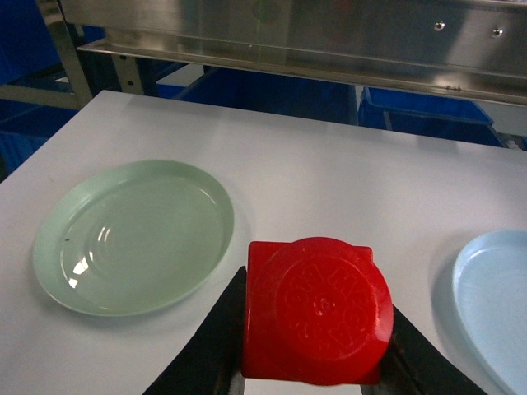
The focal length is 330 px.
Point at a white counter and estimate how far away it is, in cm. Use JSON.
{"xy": [329, 164], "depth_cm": 42.1}
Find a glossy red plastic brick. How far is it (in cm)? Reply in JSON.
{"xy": [317, 311], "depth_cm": 6.7}
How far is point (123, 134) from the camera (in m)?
0.44
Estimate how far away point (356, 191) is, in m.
0.39
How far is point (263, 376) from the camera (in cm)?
7.2
